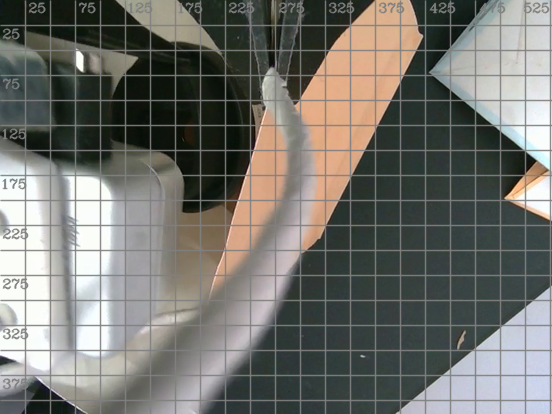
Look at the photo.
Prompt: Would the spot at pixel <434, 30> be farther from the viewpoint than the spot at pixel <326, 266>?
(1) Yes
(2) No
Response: 2

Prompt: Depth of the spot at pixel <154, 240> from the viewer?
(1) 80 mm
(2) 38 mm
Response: 1

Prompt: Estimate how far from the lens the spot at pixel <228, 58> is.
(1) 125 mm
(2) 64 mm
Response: 2

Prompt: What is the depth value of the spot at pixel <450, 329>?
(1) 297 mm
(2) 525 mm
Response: 2

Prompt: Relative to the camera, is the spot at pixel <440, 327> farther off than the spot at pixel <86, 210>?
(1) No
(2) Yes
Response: 2

